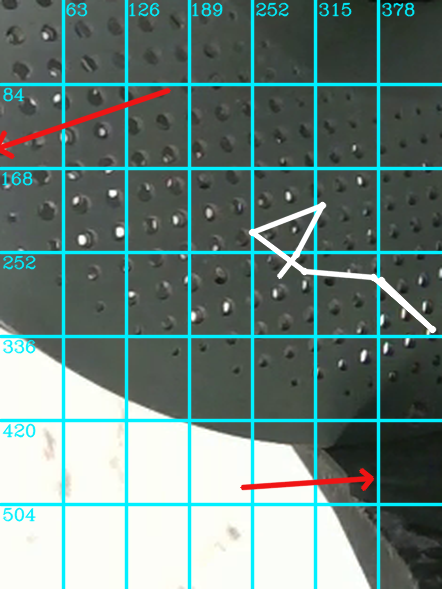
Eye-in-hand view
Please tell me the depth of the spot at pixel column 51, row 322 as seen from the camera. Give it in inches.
3.8 inches
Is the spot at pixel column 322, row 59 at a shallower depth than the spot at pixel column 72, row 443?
yep
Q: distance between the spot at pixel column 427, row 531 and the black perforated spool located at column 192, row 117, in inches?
2.4 inches
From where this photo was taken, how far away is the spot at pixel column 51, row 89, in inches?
3.7 inches
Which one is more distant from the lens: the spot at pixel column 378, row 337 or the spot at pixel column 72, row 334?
the spot at pixel column 378, row 337
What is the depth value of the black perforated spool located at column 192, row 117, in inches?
4.1 inches
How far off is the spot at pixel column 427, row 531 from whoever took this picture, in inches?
3.7 inches
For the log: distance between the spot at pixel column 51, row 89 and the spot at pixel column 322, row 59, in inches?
1.7 inches
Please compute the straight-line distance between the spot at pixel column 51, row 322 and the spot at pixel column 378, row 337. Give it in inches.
2.1 inches
